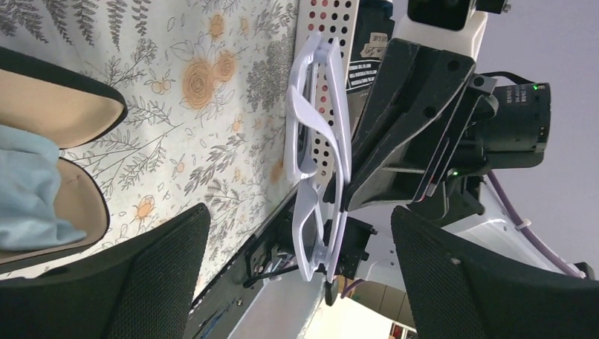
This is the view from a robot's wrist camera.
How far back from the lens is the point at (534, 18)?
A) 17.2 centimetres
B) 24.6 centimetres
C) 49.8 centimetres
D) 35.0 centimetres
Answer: C
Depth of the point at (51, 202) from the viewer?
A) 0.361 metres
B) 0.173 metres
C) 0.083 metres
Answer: B
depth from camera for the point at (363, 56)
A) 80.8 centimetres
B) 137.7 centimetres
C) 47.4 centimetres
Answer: C
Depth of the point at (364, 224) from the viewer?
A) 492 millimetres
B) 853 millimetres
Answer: A
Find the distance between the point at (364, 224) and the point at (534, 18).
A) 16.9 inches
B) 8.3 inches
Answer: A
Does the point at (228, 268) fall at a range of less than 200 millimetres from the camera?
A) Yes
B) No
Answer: B
